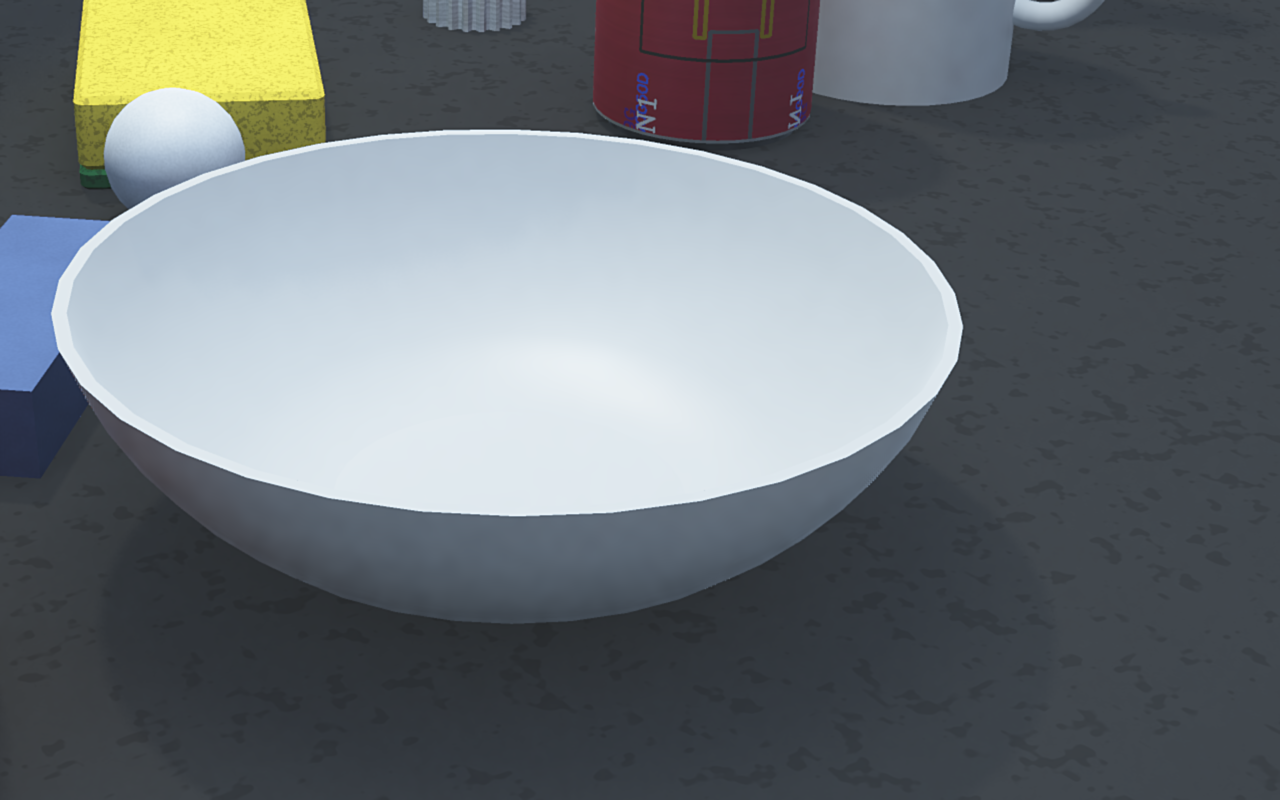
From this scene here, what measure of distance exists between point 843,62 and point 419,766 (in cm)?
40.1

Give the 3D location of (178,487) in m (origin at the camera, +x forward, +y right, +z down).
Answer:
(0.396, -0.087, 0.016)

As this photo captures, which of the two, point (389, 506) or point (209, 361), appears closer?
point (389, 506)

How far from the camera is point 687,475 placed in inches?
19.17

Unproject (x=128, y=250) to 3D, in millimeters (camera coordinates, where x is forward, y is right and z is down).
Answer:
(474, -115, -34)

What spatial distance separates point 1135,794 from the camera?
0.40 meters

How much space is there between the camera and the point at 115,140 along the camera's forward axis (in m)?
0.59

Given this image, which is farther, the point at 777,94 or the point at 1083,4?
the point at 1083,4

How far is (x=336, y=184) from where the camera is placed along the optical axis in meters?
0.52

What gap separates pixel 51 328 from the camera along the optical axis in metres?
0.50

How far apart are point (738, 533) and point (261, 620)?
10.9 cm

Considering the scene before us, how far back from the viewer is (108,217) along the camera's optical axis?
2.024 ft

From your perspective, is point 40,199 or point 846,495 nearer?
point 846,495

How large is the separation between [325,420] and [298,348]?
2.1 centimetres

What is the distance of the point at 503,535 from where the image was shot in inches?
14.64

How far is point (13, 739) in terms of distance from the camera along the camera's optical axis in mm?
396

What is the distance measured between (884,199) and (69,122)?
26.5cm

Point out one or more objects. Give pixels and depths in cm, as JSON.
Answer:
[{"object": "ball", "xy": [168, 143], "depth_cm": 58.7}, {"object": "sponge", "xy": [204, 59], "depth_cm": 65.7}]
